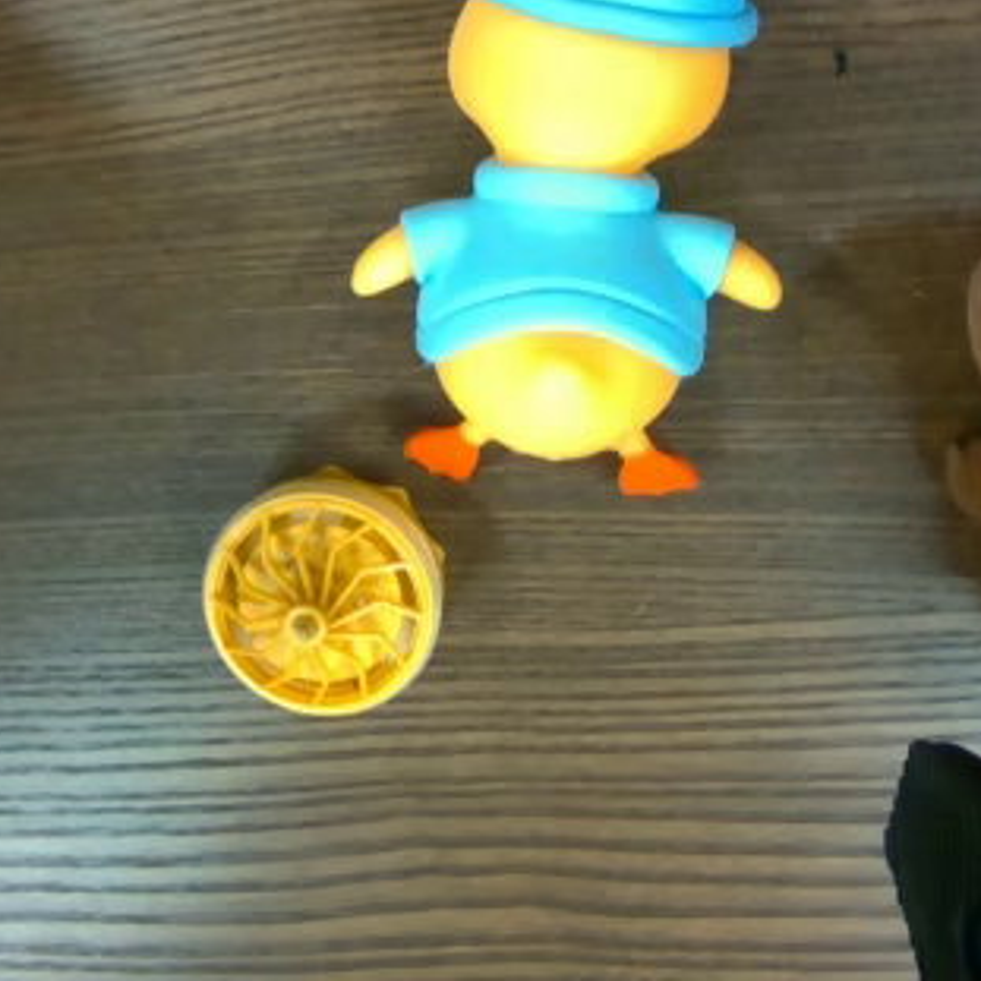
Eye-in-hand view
The yellow toy wheel sits 8.5 inches from the camera.
The physical width of the yellow toy wheel comes out to 2.0 inches.
